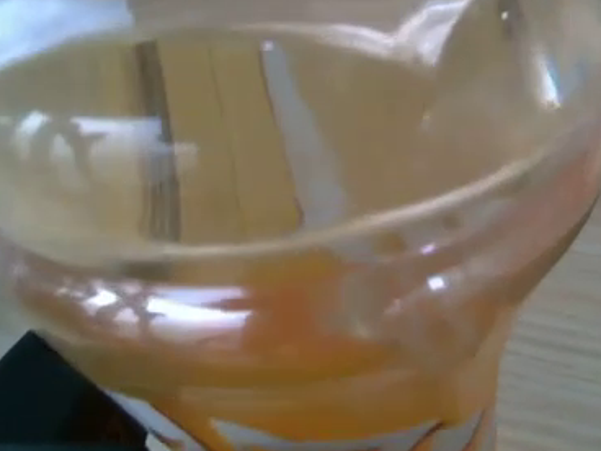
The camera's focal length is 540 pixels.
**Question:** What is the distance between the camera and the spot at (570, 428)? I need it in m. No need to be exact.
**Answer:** 0.17 metres.

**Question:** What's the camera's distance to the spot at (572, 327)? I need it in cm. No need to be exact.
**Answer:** 20 centimetres.

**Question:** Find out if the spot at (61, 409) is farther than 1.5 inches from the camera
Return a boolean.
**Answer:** True

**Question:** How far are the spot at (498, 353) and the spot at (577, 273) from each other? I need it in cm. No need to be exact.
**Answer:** 5 centimetres.

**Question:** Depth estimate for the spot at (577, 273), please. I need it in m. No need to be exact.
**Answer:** 0.22 metres.

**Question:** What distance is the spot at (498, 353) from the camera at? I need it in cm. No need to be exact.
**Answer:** 21 centimetres.

